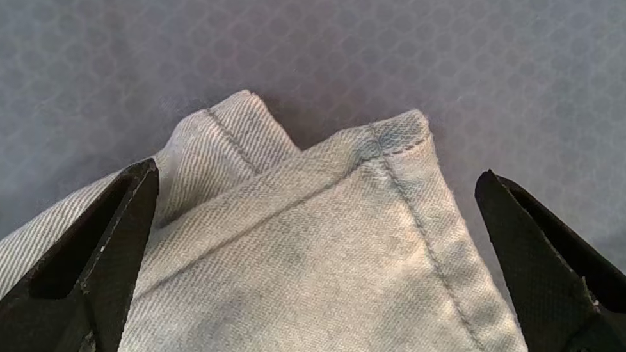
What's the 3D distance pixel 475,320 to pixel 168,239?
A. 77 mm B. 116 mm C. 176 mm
B
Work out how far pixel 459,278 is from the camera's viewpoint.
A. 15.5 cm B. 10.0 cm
A
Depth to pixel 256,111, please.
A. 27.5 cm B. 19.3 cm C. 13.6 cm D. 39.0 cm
C
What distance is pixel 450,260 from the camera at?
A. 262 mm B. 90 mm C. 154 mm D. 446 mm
C
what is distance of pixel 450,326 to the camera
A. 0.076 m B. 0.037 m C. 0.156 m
C
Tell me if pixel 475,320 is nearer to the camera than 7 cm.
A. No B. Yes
A
